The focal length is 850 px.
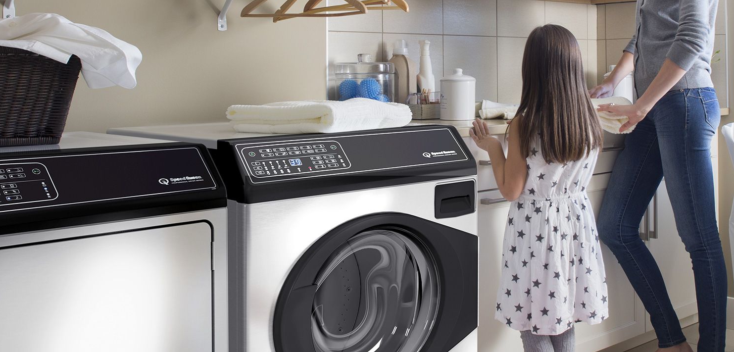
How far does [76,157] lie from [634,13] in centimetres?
235

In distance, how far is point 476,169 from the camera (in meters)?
1.99

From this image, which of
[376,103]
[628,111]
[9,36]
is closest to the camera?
[9,36]

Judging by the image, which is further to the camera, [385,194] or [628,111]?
[628,111]

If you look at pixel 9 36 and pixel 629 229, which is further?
pixel 629 229

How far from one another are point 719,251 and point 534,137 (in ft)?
2.68

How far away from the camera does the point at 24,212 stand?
1.36 m

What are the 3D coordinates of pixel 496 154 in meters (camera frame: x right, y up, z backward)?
(0.33, 0.06, -2.14)

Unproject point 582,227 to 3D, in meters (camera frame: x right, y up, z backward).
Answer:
(0.54, -0.13, -2.10)

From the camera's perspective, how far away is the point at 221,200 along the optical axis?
159cm

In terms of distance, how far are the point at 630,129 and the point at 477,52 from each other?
780 millimetres

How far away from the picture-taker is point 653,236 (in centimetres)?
275

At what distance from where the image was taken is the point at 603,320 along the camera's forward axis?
2.37 metres

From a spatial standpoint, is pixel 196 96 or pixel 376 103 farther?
pixel 196 96

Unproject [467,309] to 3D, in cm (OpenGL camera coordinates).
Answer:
(23, -30, -193)

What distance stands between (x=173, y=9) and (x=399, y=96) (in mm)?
730

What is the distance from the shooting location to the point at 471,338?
1956 millimetres

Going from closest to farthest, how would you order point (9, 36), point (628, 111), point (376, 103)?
point (9, 36), point (376, 103), point (628, 111)

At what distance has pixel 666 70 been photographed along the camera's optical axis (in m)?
2.24

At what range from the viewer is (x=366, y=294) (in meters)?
1.81

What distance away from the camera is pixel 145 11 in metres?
2.21

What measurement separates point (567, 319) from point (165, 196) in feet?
3.50

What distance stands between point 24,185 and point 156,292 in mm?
283
